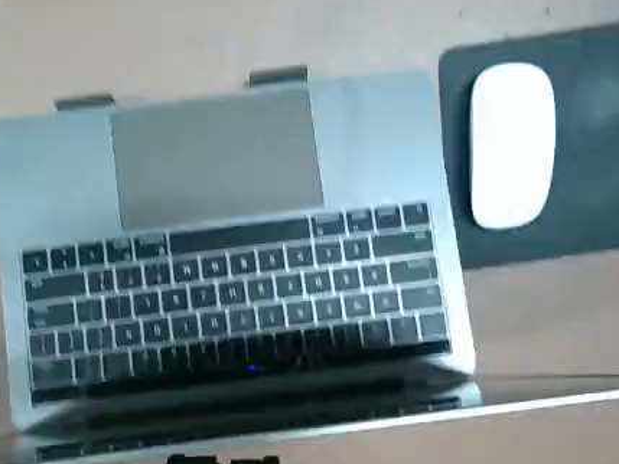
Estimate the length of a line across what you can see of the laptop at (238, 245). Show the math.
Physical size ≈ 30.1 cm
Edge pixels: (0, 279), (450, 216)
Size in pixels = √((450 - 0)² + (279 - 216)²) = 454 px
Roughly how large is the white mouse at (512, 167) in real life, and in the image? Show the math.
Physical size ≈ 11.2 cm
Edge pixels: (512, 64), (512, 226)
Size in pixels = 226 - 64 = 162 px
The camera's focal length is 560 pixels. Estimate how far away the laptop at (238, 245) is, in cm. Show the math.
Depth = focal length · physical size / size in pixels = 560 · 30.1 / 454 = 37.1 cm
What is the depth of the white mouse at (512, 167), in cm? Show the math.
Depth = focal length · physical size / size in pixels = 560 · 11.2 / 162 = 38.7 cm
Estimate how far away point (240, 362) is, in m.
0.36
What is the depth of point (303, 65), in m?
0.39
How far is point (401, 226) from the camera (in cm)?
36.8
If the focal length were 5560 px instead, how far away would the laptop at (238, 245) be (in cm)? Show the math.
Depth = focal length · physical size / size in pixels = 5560 · 30.1 / 454 = 368.6 cm
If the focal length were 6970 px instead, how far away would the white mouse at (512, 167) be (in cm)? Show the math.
Depth = focal length · physical size / size in pixels = 6970 · 11.2 / 162 = 481.9 cm
